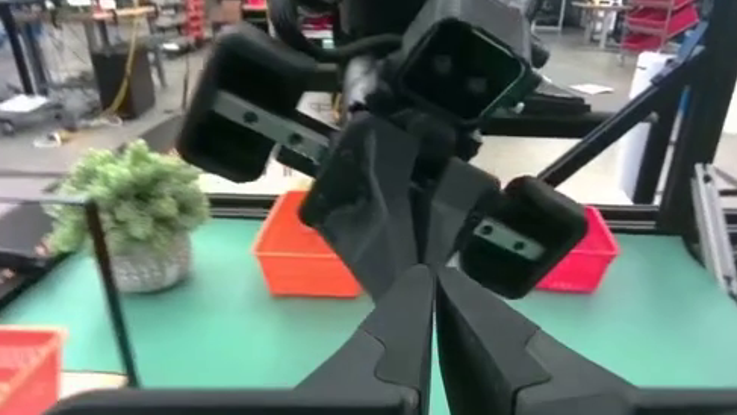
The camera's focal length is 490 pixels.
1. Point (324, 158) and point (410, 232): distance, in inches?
2.0 in or so.
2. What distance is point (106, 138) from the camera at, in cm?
Looks like 336.3 cm.
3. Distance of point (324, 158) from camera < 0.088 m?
No
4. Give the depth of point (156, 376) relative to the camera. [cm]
Looks like 40.7 cm.
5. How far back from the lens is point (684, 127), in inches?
Depth: 21.5 in.
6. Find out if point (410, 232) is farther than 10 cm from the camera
Yes
